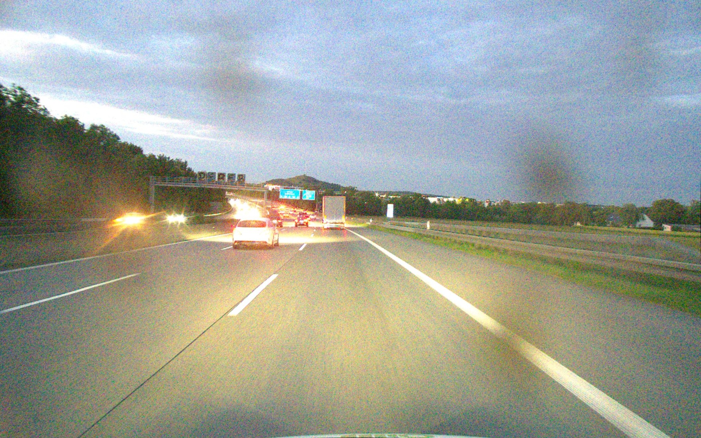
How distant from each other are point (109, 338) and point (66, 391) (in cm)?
225

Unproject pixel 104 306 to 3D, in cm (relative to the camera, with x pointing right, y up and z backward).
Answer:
(-419, -145, -982)

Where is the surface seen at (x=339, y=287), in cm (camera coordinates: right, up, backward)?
(-36, -150, -1291)

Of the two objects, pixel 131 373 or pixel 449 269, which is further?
pixel 449 269

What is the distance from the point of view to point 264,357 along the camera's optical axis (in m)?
6.41

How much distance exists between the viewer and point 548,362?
6273 mm

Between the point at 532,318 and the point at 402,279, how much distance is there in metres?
5.77

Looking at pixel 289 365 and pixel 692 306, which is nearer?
pixel 289 365

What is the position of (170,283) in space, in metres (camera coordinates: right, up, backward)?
(-4.13, -1.44, -13.11)

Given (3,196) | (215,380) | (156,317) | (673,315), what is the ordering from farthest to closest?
(3,196)
(673,315)
(156,317)
(215,380)

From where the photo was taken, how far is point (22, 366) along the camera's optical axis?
5.94 m

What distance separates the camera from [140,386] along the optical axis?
5.25 metres

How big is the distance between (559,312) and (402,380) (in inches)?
198

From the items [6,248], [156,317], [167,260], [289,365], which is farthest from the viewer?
[167,260]

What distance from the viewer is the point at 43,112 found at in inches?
2947

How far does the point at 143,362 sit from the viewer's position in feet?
19.6

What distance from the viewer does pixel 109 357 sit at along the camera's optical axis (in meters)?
6.28

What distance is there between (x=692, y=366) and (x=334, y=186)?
6205 cm

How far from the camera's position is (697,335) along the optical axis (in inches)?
311

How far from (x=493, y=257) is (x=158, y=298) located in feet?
47.6

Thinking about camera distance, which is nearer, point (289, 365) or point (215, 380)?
point (215, 380)

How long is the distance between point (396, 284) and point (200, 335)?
6661mm

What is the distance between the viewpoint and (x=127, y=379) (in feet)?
18.2
